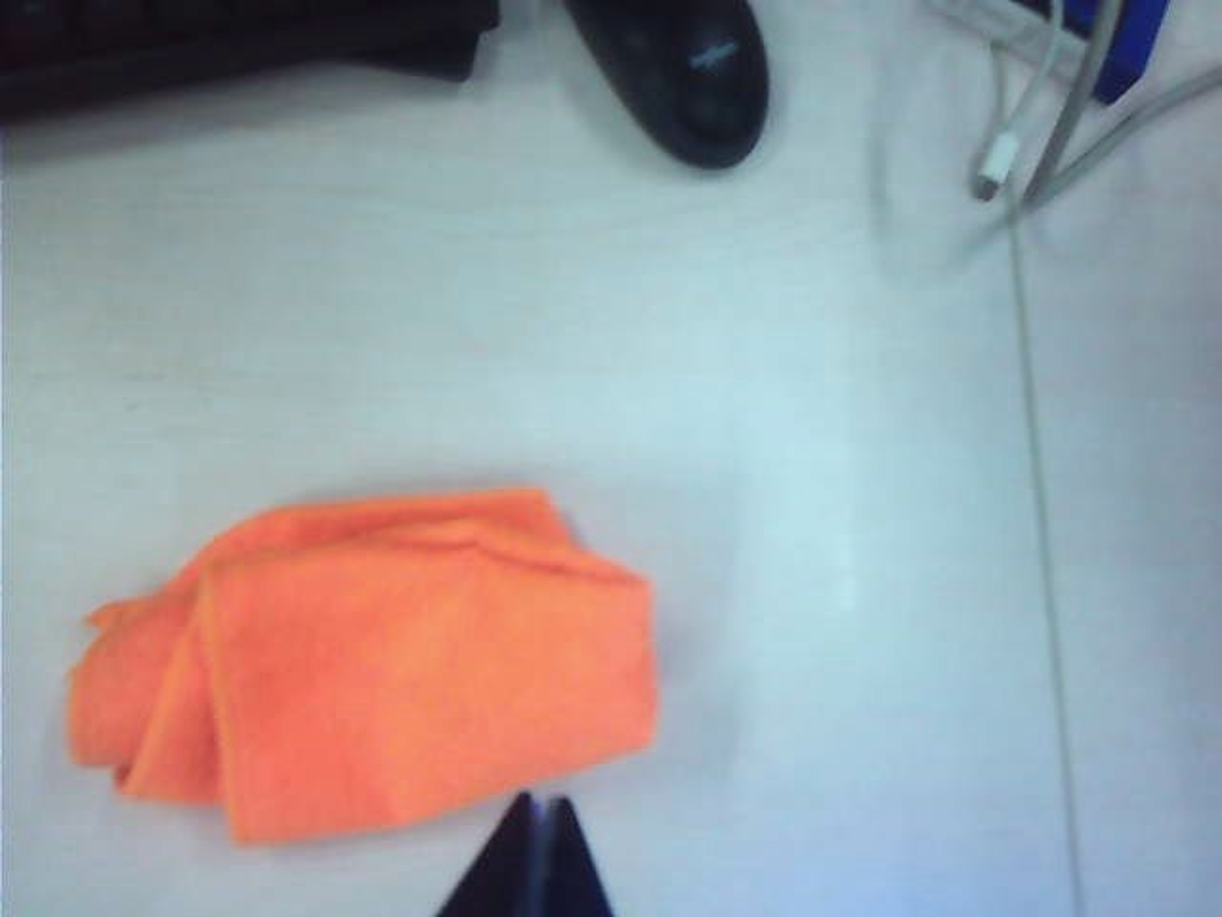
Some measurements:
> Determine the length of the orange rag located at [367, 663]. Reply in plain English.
The object referred to as the orange rag located at [367, 663] is roughly 16.3 centimeters long.
